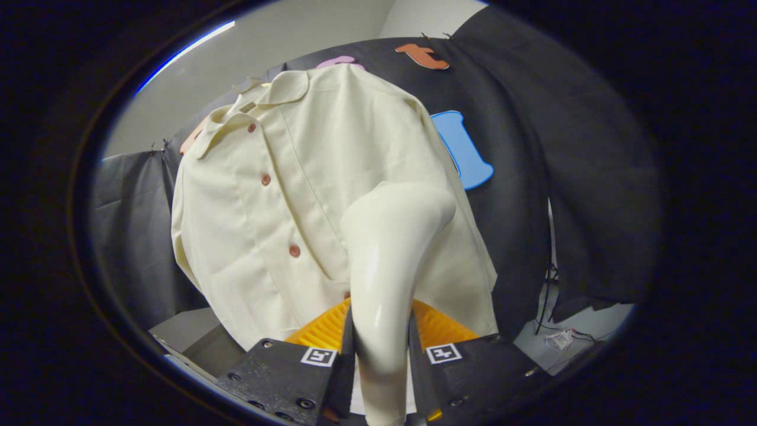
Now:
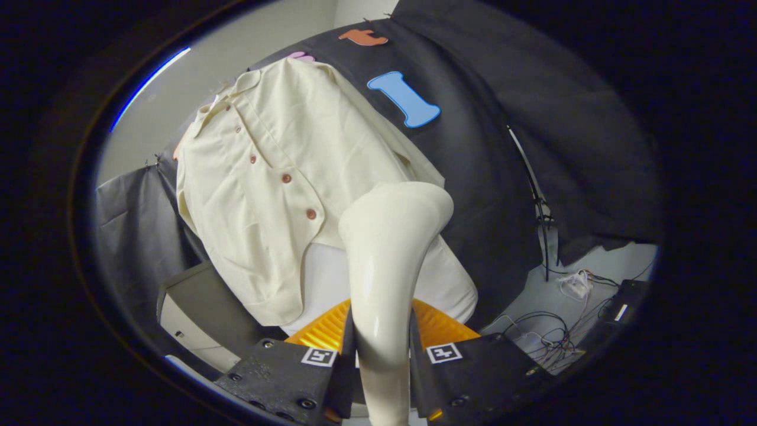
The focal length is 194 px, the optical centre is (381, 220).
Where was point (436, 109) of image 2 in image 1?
[490, 169]
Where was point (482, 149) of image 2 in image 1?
[522, 219]
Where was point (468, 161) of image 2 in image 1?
[507, 231]
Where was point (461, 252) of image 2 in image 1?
hidden
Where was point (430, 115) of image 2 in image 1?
[482, 176]
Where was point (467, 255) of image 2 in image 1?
hidden
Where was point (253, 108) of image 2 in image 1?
[292, 138]
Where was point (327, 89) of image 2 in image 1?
[419, 147]
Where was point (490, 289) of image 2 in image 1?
hidden
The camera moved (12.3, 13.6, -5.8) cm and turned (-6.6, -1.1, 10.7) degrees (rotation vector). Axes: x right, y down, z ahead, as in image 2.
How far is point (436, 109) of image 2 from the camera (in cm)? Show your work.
Match in image 1: (490, 169)
Lens distortion: too large to triangulate
Estimated depth: about 57.5 cm
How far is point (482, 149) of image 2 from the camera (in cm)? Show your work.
Match in image 1: (522, 219)
Lens distortion: too large to triangulate
Estimated depth: about 58.4 cm
